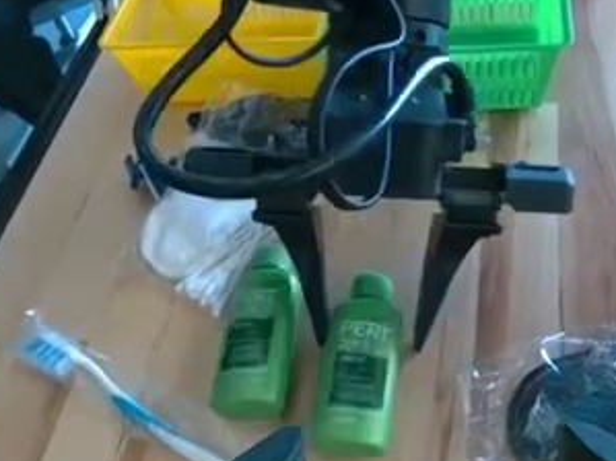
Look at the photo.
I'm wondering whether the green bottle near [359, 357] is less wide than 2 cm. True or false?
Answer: false
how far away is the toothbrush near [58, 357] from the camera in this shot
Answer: about 36.2 cm
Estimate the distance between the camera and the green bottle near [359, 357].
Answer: about 32.9 cm
